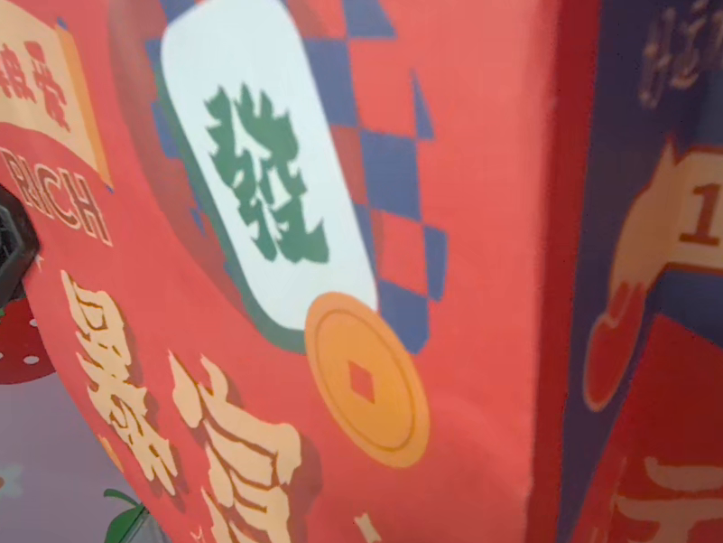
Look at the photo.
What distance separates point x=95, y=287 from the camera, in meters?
around 0.163 m

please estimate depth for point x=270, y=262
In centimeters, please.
around 9.2 cm

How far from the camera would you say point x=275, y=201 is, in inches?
around 3.3 in

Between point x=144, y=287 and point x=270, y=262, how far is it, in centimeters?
around 5.5 cm

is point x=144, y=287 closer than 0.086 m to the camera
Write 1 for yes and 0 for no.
0

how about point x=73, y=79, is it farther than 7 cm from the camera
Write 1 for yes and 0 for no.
1

